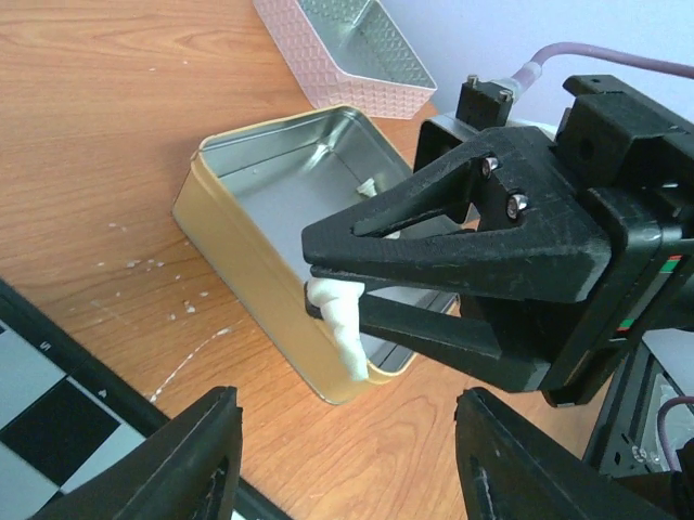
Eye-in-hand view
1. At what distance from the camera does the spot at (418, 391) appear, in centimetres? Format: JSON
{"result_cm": 31.8}
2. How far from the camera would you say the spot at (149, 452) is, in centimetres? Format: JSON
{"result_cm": 6.3}
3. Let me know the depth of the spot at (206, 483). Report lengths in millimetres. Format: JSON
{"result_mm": 79}
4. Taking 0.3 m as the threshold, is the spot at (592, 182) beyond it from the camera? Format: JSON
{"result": false}
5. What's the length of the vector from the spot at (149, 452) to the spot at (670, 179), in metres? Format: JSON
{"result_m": 0.124}
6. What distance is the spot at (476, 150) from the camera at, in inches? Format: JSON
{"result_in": 5.4}
